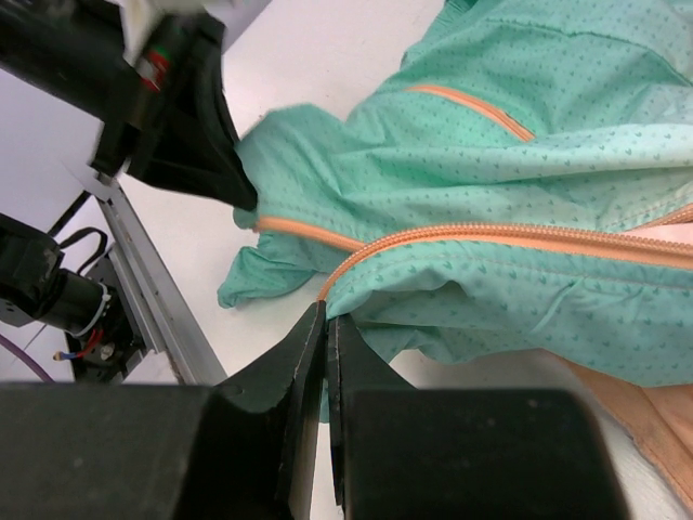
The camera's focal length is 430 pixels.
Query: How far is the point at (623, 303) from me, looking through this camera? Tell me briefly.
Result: Approximately 149 millimetres.
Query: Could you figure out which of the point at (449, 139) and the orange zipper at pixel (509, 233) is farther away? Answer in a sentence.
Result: The more distant is the point at (449, 139).
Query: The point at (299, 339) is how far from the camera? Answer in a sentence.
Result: It's about 106 millimetres away.
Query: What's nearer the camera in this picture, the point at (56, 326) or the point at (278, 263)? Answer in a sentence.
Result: It looks like the point at (278, 263) is nearer.
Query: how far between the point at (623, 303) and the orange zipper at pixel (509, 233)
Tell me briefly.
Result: Somewhere around 47 millimetres.
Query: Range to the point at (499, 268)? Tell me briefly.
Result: 146 millimetres or so.
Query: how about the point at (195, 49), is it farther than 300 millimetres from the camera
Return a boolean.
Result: false
